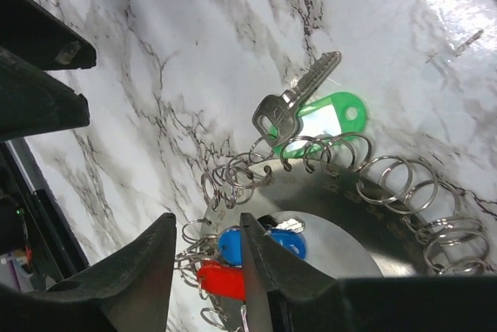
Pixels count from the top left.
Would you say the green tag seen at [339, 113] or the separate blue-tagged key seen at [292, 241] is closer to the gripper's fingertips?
The separate blue-tagged key.
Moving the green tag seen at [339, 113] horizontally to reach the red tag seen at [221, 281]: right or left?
Left.
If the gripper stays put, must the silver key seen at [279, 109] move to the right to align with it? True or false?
False.
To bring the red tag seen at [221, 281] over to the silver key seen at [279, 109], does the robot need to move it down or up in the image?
Up.
